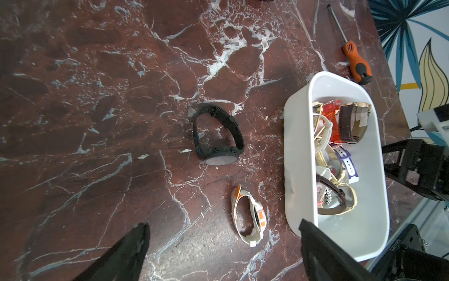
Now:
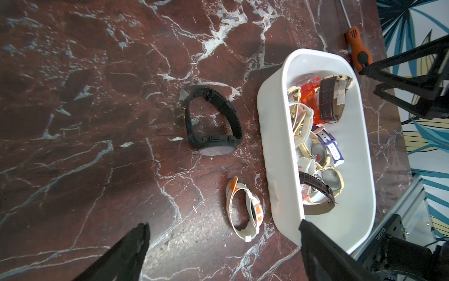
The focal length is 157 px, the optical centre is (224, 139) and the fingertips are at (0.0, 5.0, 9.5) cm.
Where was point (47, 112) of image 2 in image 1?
[81, 131]
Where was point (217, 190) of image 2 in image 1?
[222, 197]
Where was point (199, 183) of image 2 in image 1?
[206, 190]
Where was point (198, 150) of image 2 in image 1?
[205, 160]
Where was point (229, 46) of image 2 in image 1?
[230, 68]
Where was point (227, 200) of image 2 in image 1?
[232, 207]
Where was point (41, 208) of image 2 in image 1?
[74, 211]
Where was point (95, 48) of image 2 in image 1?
[119, 78]
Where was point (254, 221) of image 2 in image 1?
[258, 227]
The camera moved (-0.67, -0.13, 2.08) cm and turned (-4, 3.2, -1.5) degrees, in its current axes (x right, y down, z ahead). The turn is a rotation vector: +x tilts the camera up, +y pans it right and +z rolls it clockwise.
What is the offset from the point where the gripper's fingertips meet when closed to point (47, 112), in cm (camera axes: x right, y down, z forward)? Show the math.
Same point in image 1: (81, 131)
Lens distortion: small
With the camera's turn undone = (81, 131) rotated by (4, -3.2, 1.5) degrees = (63, 115)
Parallax in x = 63 - 47 = 16 px
Pixels from centre = 63 - 224 = -161 px
Depth = (focal length · move right - pixels from centre · move ahead) / parallax = (157 · (-0.67) - (-161) · 2.08) / 16 = (-105.19 - (-334.88)) / 16 = 229.69 / 16 = 14.4 cm
Right of the camera = (x - centre x) · depth / focal length = (47 - 224) · 14.4 / 157 = -16.2 cm
Down from the camera = (y - centre y) · depth / focal length = (112 - 139) · 14.4 / 157 = -2.5 cm
From the fingertips = (right, down, depth) - fingertips = (-16.2, -2.5, 14.4) - (0.0, 5.0, 9.5) = (-16.2, -7.5, 4.9) cm
Would closing now pinch that exact spot? no
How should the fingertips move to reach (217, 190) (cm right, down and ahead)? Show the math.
Same point in image 1: (222, 197)
Lens distortion: small
With the camera's turn undone = (222, 197) rotated by (4, -3.2, 1.5) degrees = (212, 185)
Parallax in x = 212 - 217 = -5 px, too small to triangulate
Depth ≈ 19.7 cm
Right of the camera ≈ -0.9 cm
Down from the camera ≈ 6.0 cm
From the fingertips = (right, down, depth) - fingertips = (-0.9, 6.0, 19.7) - (0.0, 5.0, 9.5) = (-0.9, 1.0, 10.2) cm
Would closing now pinch that exact spot? no
